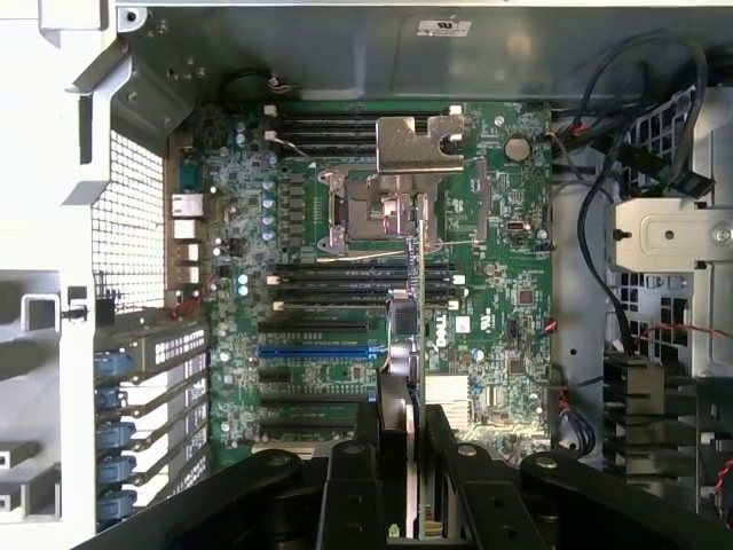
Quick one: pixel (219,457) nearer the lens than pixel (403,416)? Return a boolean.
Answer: false
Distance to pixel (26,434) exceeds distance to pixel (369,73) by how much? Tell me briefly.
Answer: In this image, pixel (26,434) is behind pixel (369,73) by roughly 6.2 centimetres.
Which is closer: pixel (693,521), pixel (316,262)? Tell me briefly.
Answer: Between pixel (693,521) and pixel (316,262), the one closer to the camera is pixel (693,521).
